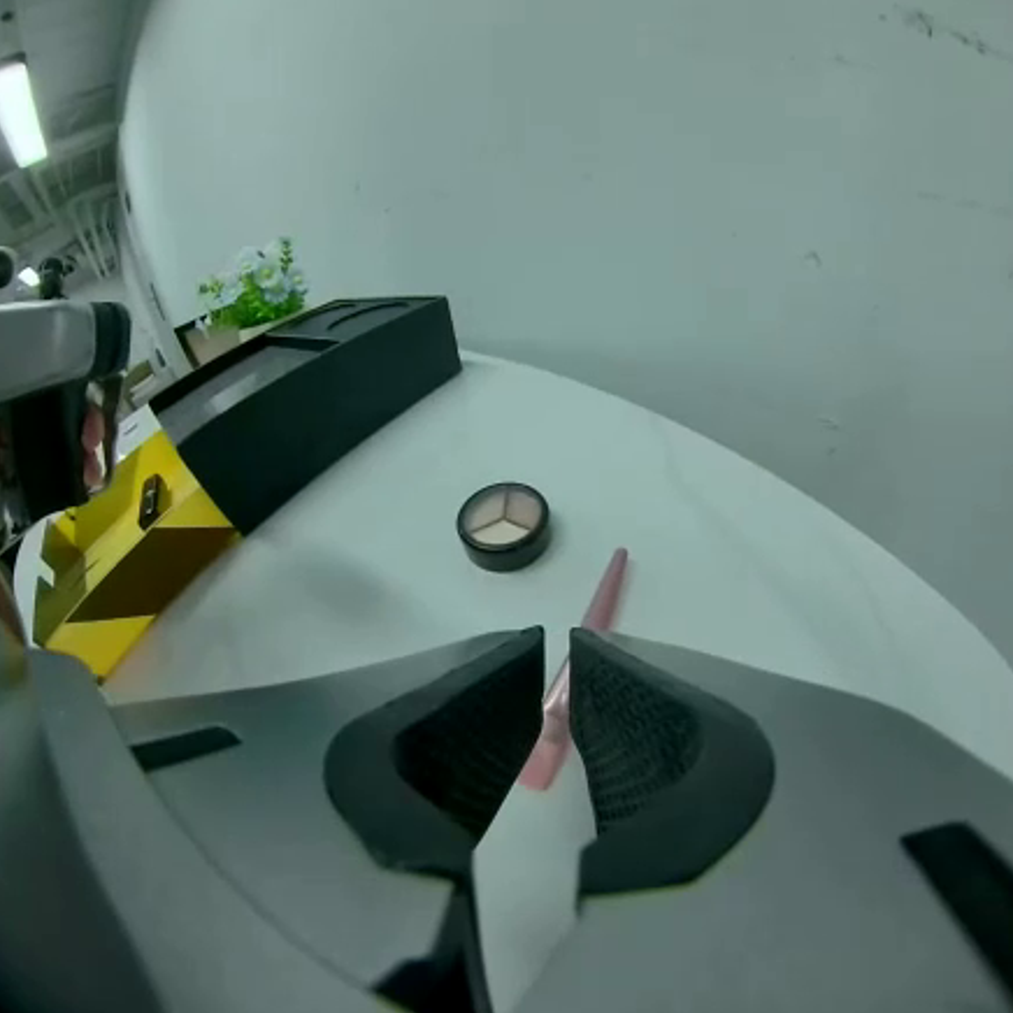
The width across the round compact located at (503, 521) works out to 1.9 inches.
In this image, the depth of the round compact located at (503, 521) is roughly 7.1 inches.
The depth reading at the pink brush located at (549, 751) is 4.3 inches.
